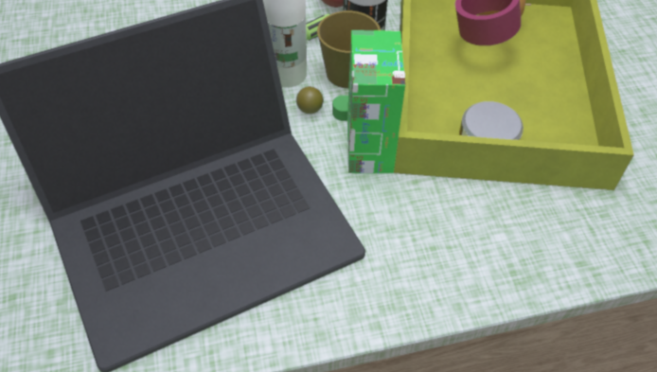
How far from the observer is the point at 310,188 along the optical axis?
904mm

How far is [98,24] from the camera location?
1.12 meters

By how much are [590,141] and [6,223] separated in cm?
79.0

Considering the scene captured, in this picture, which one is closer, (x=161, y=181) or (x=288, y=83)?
(x=161, y=181)

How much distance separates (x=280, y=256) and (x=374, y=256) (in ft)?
0.38

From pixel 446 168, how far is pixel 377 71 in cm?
18.1

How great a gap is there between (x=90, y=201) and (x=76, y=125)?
0.10 metres

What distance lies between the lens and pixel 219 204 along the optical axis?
0.89 m

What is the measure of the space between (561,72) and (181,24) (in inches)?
23.03

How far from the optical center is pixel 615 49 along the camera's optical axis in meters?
1.10

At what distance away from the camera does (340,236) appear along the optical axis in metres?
0.86

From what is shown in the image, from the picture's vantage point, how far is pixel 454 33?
1.11 meters

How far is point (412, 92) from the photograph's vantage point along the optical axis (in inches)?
40.47

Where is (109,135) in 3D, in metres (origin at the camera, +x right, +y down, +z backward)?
(-0.267, -0.061, -0.853)

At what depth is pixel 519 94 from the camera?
3.374 feet

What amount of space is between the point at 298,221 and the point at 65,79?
32.0 centimetres

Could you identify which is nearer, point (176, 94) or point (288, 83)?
point (176, 94)

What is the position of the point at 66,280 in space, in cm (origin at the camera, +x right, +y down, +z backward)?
(-31.0, 11.2, -83.2)

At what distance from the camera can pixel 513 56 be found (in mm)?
1080

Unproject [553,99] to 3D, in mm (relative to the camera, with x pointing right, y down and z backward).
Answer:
(337, -129, -1022)
